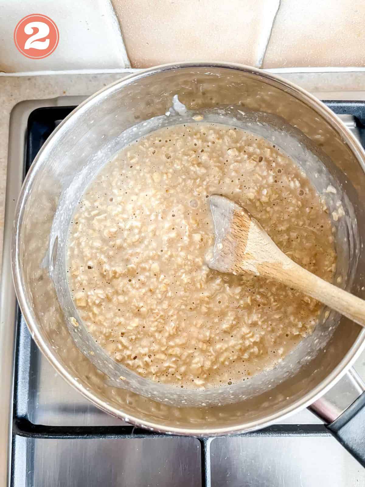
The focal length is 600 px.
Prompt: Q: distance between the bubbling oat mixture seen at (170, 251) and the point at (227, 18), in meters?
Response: 0.141m

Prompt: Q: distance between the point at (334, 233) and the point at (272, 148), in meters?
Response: 0.067m

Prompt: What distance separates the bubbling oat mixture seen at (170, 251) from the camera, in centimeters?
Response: 37.7cm

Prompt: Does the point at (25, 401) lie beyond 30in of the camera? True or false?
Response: false

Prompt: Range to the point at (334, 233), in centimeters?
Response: 37.7cm

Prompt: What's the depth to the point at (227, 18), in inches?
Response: 13.6in

